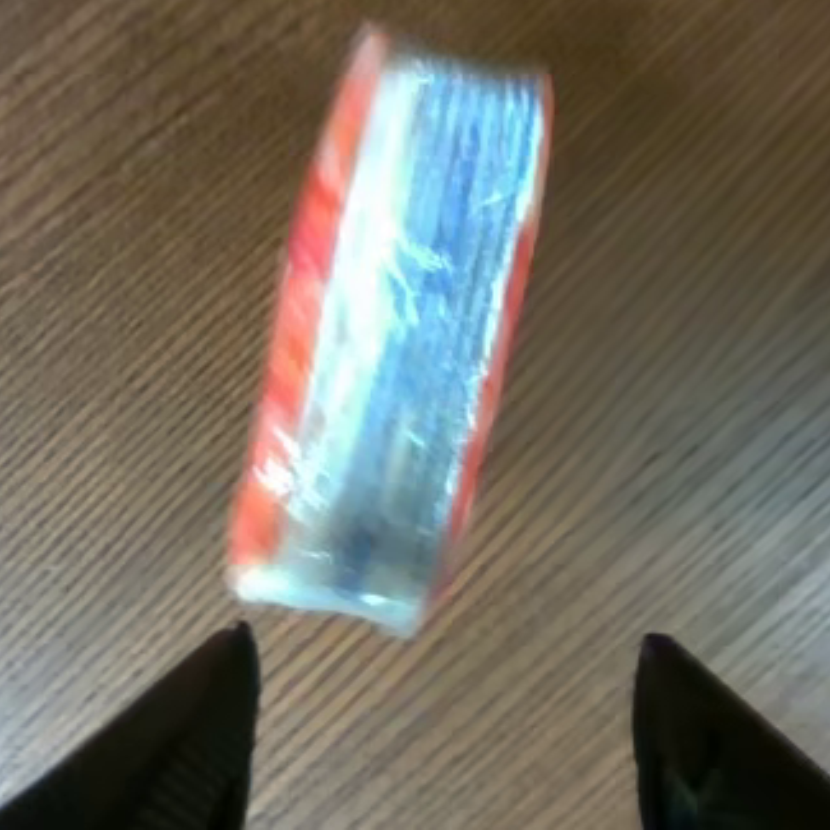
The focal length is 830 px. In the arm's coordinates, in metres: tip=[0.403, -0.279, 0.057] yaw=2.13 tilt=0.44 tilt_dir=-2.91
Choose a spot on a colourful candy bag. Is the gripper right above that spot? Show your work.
Colourful candy bag: at (415, 220)
Where the gripper would land: (394, 543)
Offset right in the picture ≈ -0.001 m
Offset up in the picture ≈ 0.055 m
Picture right, in the arm's axes = (cos(yaw), sin(yaw)) = (cos(2.13), sin(2.13)) = (-0.531, 0.848)
Picture up, in the arm's axes = (-sin(yaw), cos(yaw)) = (-0.848, -0.531)
Move = offset right × picture right + offset up × picture up = -0.001 × (-0.531, 0.848) + 0.055 × (-0.848, -0.531) = (-0.046, -0.030) m
New position = tip + move = (0.403, -0.279) + (-0.046, -0.030) = (0.357, -0.309) m
Length of the move = √((-0.046)² + (-0.030)²) = 0.055 m
Lined up (within 0.02 m)? 0.055 ≥ 0.02, so no
